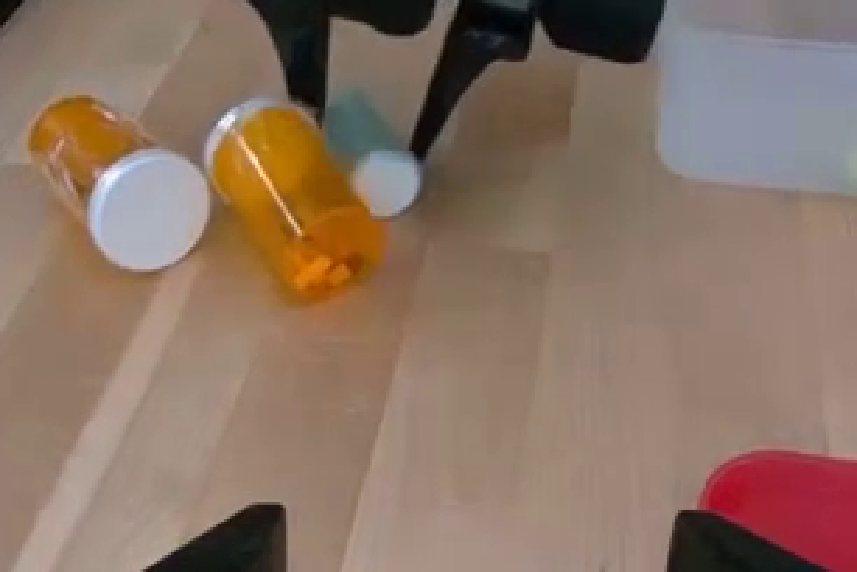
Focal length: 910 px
Question: How broad is the translucent orange medicine bottle at x=315, y=231?
(A) 0.040 metres
(B) 0.017 metres
(C) 0.011 metres
(D) 0.026 metres
Answer: A

Question: Planning a pinch grasp on the white cap at x=152, y=194: how wide is it?
(A) 0.093 metres
(B) 0.021 metres
(C) 0.044 metres
(D) 0.010 metres
Answer: C

Question: please estimate depth for the translucent orange medicine bottle at x=315, y=231
(A) 1.524 metres
(B) 0.696 metres
(C) 0.318 metres
(D) 3.340 metres
Answer: C

Question: Length of the translucent orange medicine bottle at x=315, y=231?
(A) 0.074 metres
(B) 0.024 metres
(C) 0.014 metres
(D) 0.043 metres
Answer: A

